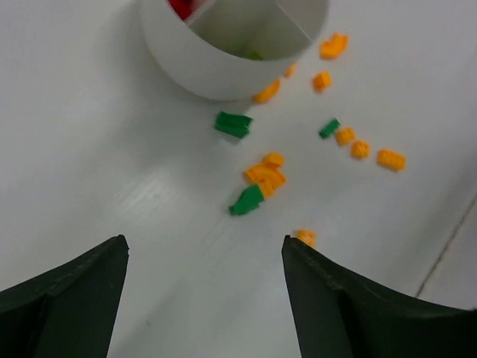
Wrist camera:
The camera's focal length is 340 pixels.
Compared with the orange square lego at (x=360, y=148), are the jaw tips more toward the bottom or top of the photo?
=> bottom
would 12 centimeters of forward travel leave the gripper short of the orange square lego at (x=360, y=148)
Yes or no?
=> yes
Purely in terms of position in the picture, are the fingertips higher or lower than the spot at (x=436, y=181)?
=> lower
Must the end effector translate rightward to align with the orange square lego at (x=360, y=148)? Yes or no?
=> yes
